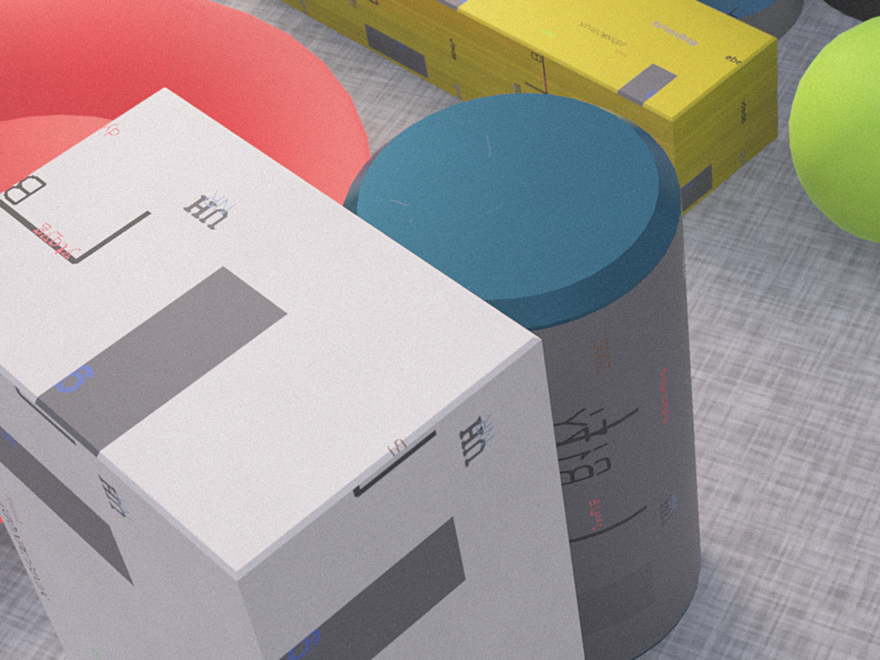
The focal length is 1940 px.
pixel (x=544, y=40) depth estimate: 537 mm
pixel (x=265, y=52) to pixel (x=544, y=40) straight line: 95 mm
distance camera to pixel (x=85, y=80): 600 mm
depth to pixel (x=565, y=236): 360 mm
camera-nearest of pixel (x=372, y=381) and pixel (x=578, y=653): pixel (x=372, y=381)
